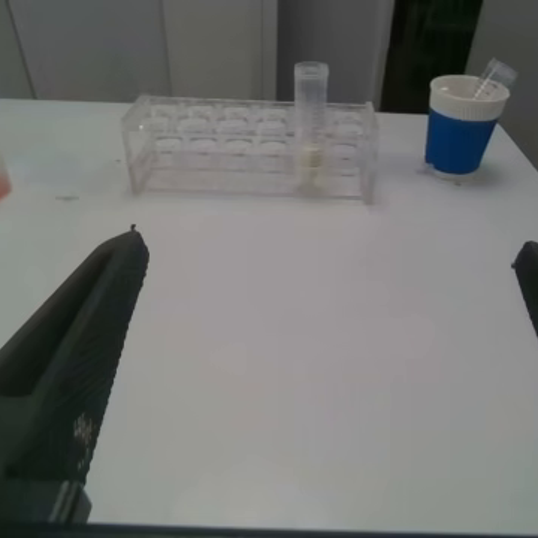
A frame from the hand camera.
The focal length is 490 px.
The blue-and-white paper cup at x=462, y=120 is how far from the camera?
47.6 centimetres

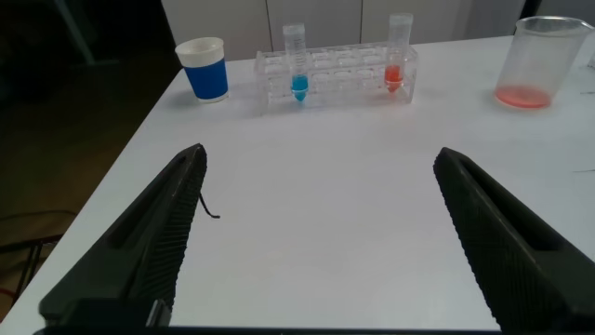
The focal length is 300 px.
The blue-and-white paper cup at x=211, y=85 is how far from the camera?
50.3 centimetres

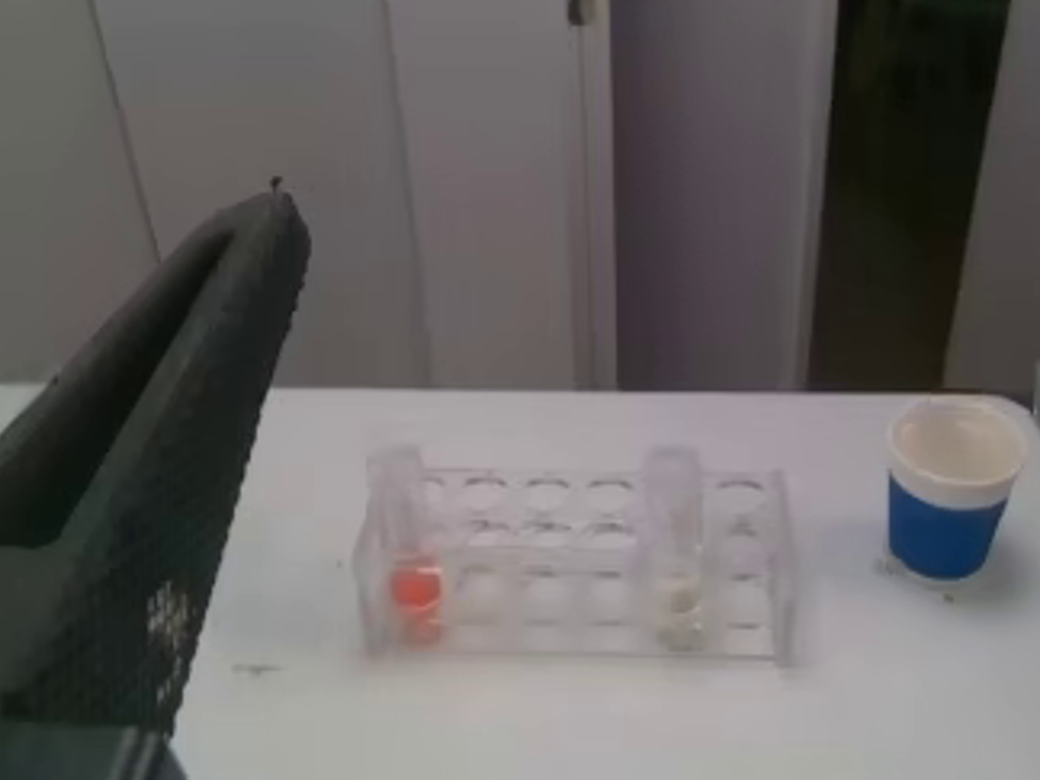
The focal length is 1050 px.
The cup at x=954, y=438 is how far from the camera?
60.6 centimetres

